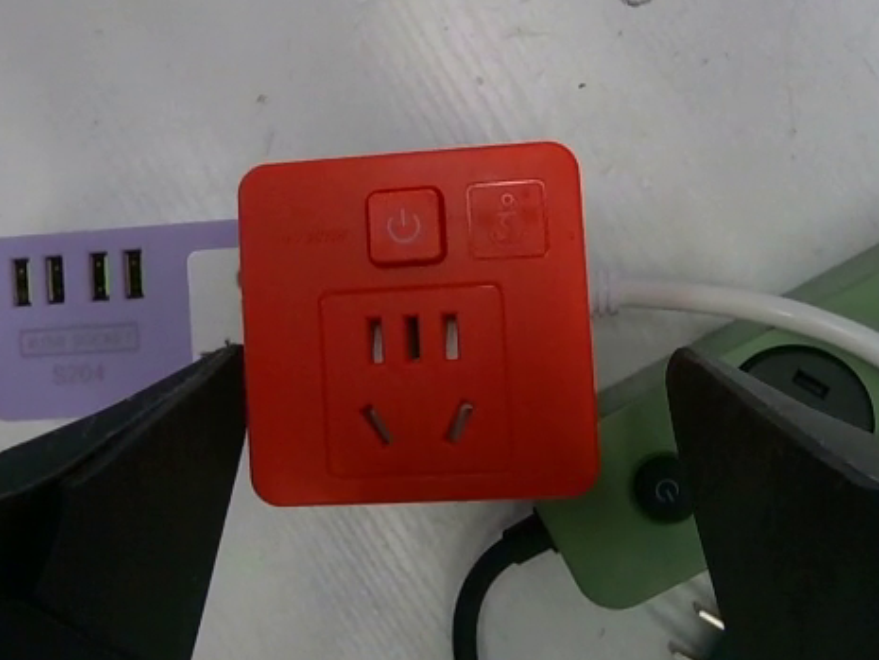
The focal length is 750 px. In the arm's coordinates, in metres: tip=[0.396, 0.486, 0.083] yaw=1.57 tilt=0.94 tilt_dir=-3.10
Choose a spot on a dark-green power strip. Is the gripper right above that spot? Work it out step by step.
Dark-green power strip: at (624, 549)
Going straight down, the gripper lands at: (458, 366)
Offset right in the image ≈ 0.039 m
Offset up in the image ≈ -0.047 m
Image right, in the arm's axes = (cos(yaw), sin(yaw)) = (cos(1.57), sin(1.57)) = (0.001, 1.000)
Image up, in the arm's axes = (-sin(yaw), cos(yaw)) = (-1.000, 0.001)
Move = offset right × image right + offset up × image up = 0.039 × (0.001, 1.000) + (-0.047) × (-1.000, 0.001) = (0.047, 0.039) m
New position = tip + move = (0.396, 0.486) + (0.047, 0.039) = (0.443, 0.525) m
Length of the move = √(0.047² + 0.039²) = 0.061 m
Lined up (within 0.02 m)? 0.061 ≥ 0.02, so no
